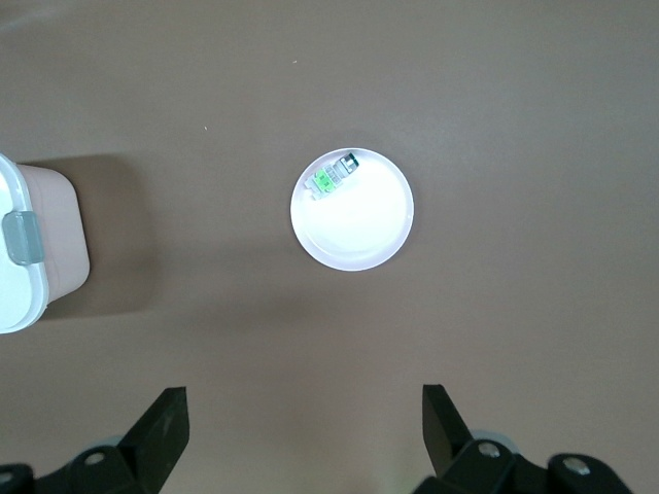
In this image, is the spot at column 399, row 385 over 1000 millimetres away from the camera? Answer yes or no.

no

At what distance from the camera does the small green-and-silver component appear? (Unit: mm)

581 millimetres

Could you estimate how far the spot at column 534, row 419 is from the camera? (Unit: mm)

656 millimetres

